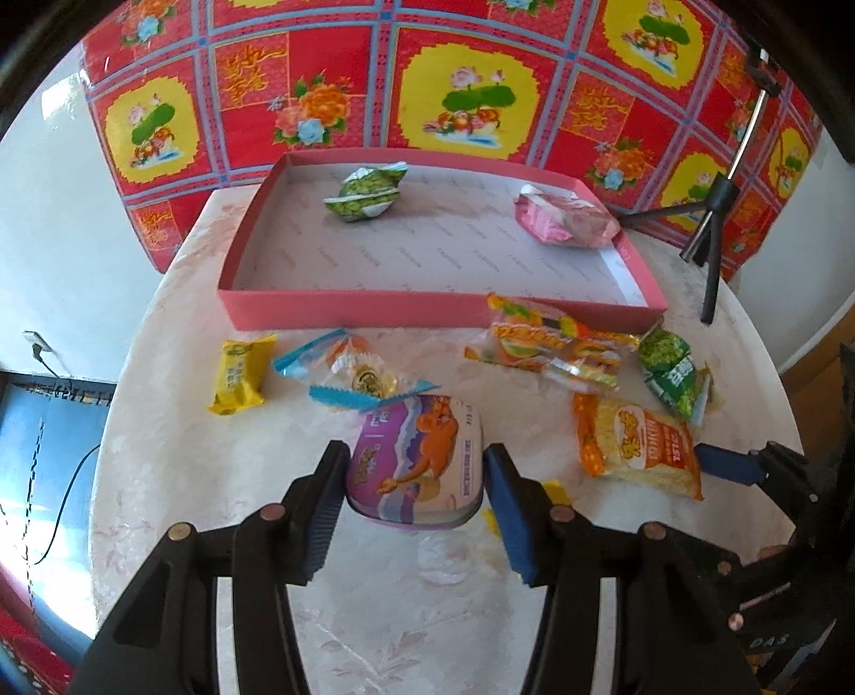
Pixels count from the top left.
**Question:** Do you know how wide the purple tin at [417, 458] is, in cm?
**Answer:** 4.5 cm.

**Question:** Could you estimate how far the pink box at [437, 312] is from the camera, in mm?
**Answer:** 164 mm.

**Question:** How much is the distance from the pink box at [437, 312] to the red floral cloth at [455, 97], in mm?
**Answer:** 194 mm.

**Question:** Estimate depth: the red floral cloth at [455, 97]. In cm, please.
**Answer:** 19.9 cm.

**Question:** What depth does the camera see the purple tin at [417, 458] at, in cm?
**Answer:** 10.8 cm.

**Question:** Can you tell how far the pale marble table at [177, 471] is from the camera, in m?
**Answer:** 0.119 m.

